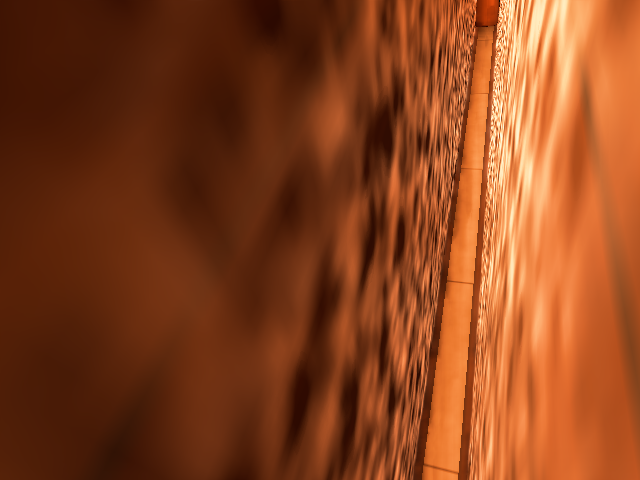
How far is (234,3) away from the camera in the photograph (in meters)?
0.144

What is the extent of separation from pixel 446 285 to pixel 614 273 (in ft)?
4.172

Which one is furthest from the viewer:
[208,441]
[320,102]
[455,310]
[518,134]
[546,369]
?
[455,310]

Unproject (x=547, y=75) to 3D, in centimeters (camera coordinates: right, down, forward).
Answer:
(15.0, -10.8, 28.0)

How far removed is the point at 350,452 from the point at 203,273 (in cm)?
29.0

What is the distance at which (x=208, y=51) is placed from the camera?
0.133 meters

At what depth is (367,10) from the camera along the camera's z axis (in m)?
0.299

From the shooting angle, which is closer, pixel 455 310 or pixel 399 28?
pixel 399 28

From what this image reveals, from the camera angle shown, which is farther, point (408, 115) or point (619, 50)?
point (408, 115)

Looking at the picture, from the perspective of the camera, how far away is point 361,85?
0.300 m

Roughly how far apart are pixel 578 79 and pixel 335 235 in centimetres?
15.1

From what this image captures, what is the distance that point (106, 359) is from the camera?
105mm

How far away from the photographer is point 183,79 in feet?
0.403

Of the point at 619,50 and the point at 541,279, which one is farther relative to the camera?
the point at 541,279

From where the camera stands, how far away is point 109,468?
0.357 ft

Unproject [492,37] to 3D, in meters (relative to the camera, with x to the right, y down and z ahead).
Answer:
(0.949, -1.113, 2.339)

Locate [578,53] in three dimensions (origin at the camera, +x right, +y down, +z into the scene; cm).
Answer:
(11.6, -8.3, 19.0)

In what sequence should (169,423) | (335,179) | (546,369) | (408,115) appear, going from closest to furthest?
(169,423) < (546,369) < (335,179) < (408,115)

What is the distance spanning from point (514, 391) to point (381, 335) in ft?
0.561

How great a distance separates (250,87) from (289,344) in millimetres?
124

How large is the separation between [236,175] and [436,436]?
108.6 centimetres

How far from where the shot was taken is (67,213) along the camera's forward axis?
0.300 feet

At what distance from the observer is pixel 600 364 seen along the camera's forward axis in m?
0.123
